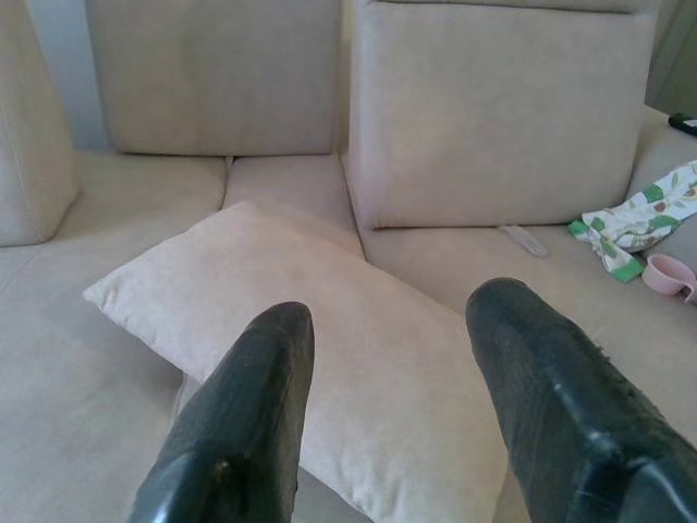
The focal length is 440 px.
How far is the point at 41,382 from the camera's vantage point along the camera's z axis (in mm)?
547

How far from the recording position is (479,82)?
0.825 meters

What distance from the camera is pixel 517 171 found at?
879mm

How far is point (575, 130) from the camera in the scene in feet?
2.860

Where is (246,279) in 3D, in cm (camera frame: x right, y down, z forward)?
(-11.7, 1.8, 52.4)

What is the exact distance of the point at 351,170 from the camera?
958 millimetres

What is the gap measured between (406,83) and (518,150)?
0.262m

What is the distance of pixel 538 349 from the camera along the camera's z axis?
7.2 centimetres

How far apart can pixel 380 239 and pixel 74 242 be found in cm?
57.8

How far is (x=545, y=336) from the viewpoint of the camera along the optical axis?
0.073 meters

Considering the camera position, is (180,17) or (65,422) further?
(180,17)

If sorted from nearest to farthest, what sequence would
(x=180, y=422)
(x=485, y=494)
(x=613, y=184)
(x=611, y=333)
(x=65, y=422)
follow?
(x=180, y=422) < (x=485, y=494) < (x=65, y=422) < (x=611, y=333) < (x=613, y=184)

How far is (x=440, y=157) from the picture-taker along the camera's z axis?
2.795ft

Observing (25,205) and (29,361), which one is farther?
(25,205)

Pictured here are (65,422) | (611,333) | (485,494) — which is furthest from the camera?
(611,333)

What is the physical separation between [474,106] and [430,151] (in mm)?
118

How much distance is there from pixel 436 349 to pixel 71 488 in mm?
410

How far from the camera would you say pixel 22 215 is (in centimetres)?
76.1

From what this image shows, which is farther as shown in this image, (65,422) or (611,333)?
(611,333)

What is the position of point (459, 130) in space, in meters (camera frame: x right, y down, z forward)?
(0.218, -0.258, 0.841)

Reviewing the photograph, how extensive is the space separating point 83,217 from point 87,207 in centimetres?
3.8

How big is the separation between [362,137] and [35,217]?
1.983 feet

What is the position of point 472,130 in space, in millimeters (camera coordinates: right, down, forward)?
(244, -259, 844)
